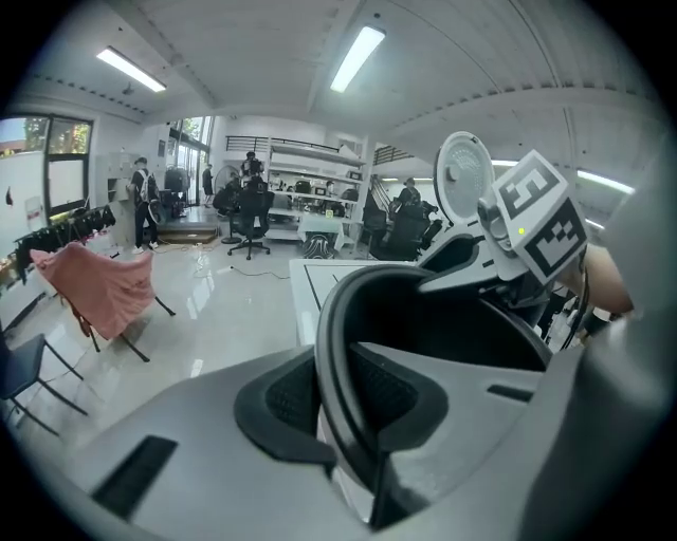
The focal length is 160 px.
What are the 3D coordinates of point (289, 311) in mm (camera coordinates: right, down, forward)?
(-445, 415, 1439)

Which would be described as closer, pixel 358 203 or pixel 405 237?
pixel 405 237

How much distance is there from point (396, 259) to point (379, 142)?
10.062 ft

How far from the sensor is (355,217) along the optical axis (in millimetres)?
3491

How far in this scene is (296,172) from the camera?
2.734 metres

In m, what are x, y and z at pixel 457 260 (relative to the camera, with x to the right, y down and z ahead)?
(0.156, -0.009, 0.177)

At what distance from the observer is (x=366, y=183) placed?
3274mm

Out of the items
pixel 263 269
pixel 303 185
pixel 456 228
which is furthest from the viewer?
pixel 303 185

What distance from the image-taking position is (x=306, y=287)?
38.5 centimetres

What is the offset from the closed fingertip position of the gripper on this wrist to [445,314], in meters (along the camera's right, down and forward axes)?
(0.117, 0.001, 0.048)

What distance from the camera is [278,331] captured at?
1207mm

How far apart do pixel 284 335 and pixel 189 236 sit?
2.944 metres

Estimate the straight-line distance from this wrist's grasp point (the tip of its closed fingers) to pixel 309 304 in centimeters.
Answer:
23.2

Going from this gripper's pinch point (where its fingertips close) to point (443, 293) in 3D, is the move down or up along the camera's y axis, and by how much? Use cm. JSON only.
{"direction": "up", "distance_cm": 2.5}

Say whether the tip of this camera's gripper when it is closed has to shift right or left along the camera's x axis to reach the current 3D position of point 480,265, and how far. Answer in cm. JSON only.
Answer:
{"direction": "right", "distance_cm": 13.3}

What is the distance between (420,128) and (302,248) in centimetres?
341.8

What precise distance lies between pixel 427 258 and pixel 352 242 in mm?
3363

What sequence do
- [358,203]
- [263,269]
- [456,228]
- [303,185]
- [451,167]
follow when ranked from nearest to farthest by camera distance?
[456,228] → [451,167] → [263,269] → [303,185] → [358,203]

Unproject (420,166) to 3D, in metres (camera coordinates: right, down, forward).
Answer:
(2.656, -3.206, 4.219)

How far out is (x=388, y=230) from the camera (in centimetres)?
264.6

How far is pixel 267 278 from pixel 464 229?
197.1cm

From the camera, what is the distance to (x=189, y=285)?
4.538 feet

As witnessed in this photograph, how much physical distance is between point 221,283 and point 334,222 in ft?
6.045

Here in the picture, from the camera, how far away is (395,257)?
6.484 ft

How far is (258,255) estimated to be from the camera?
7.848ft

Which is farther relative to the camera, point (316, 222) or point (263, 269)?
point (316, 222)

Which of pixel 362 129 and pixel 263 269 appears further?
pixel 362 129
